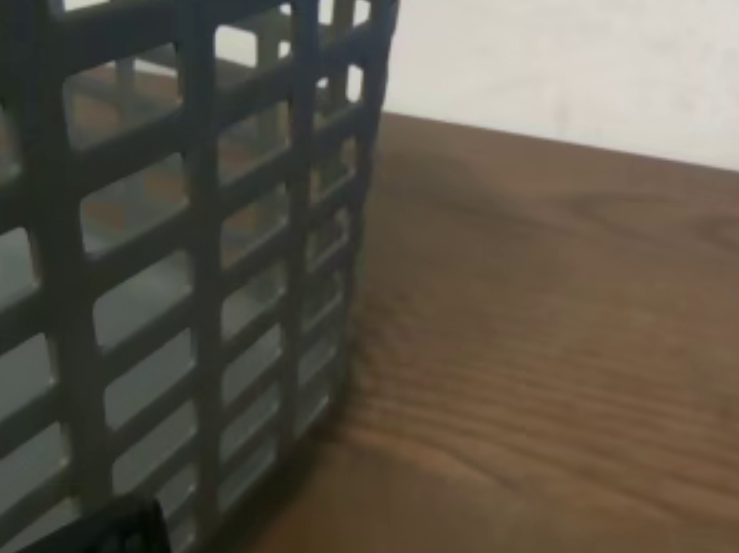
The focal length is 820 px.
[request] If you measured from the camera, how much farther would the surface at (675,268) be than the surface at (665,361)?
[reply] The surface at (675,268) sits 71 millimetres further back.
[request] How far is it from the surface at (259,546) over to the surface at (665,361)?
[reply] Just about 205 millimetres.
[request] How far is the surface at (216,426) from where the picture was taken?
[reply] Approximately 224 millimetres.
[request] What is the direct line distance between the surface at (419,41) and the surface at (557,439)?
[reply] roughly 363 millimetres
